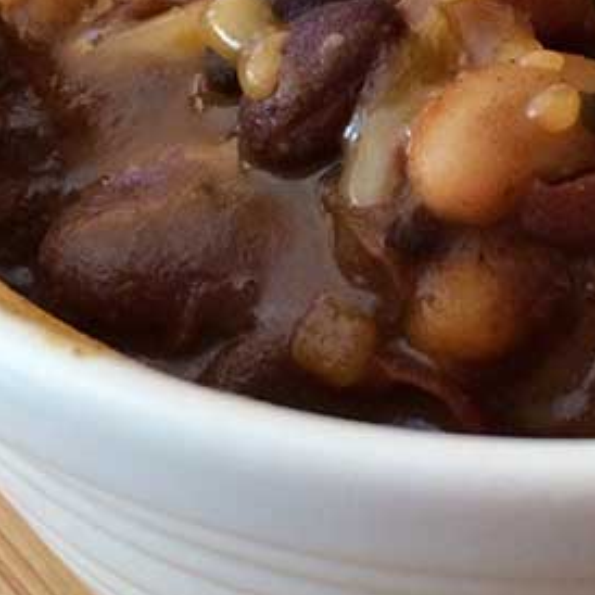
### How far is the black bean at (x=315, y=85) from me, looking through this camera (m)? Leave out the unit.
0.178

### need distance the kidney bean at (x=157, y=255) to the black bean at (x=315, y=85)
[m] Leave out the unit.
0.017

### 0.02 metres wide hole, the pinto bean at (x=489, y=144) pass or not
yes

